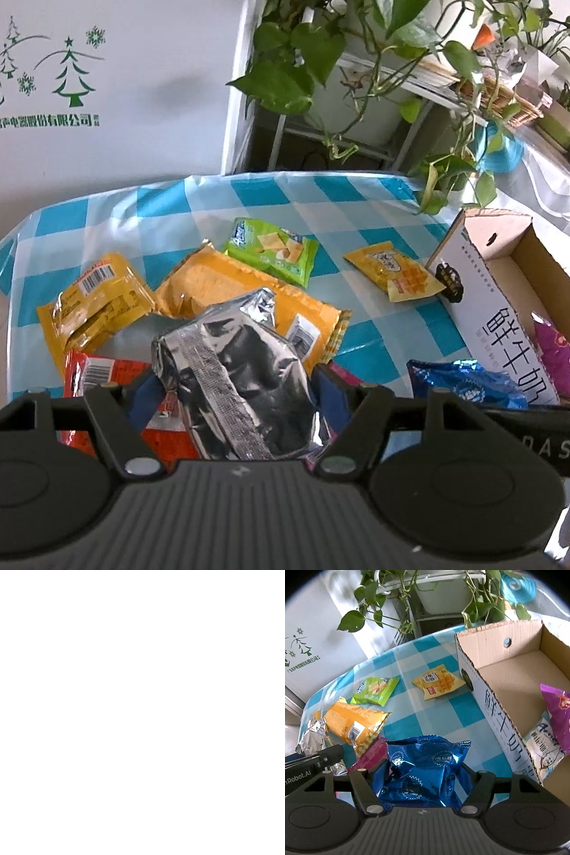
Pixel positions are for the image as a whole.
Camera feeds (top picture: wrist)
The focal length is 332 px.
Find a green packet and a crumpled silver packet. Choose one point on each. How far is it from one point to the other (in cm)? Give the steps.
Green packet: pixel (271, 252), depth ≈ 27.6 cm
Crumpled silver packet: pixel (240, 383), depth ≈ 12.1 cm
Offset in the image plane ≈ 7.2 cm
Depth offset = 27.6 - 12.1 = 15.5 cm
Total distance = √(offset in the image plane² + depth offset²) = √(7.2² + 15.5²) = 17.1 cm
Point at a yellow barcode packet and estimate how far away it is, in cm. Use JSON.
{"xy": [97, 303], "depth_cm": 20.5}
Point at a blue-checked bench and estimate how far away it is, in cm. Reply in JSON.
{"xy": [200, 205], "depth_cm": 33.2}
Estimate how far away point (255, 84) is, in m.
0.239
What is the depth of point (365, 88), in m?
0.284
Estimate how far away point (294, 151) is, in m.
0.791
